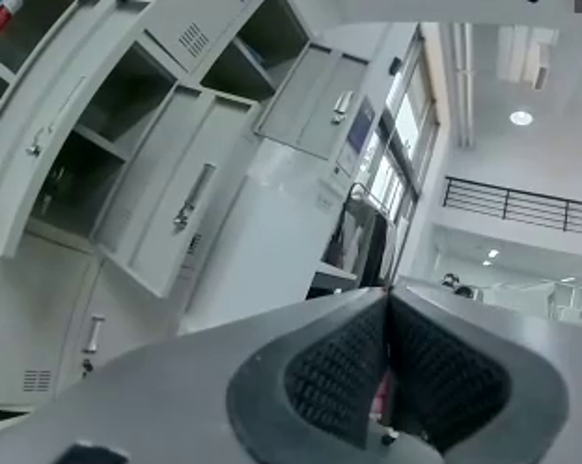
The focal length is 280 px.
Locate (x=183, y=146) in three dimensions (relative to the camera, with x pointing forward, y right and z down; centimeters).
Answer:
(61.1, -23.9, -17.4)

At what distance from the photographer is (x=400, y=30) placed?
87.41 inches

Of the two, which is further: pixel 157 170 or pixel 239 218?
pixel 239 218

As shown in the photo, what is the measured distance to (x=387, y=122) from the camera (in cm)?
316.7

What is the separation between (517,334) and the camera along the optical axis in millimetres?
63

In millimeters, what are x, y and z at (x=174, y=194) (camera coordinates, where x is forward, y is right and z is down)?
(594, -239, -68)

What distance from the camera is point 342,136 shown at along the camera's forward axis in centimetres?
86.2

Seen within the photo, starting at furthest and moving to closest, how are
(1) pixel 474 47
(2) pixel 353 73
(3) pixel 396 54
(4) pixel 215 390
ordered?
(1) pixel 474 47 → (3) pixel 396 54 → (2) pixel 353 73 → (4) pixel 215 390

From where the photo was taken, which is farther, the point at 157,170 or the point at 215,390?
the point at 157,170

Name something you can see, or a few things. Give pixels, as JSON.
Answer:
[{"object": "open door", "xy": [38, 135]}, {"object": "lockers", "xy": [73, 118]}]

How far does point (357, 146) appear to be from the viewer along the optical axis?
7.514ft

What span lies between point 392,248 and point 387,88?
1664 millimetres

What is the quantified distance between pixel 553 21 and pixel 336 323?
74.68 inches

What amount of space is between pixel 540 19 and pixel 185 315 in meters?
2.180

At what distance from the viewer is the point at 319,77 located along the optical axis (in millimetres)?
894

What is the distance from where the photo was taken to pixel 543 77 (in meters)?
2.810

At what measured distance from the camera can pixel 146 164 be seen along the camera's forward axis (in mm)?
641

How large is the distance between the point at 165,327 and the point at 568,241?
672.2cm
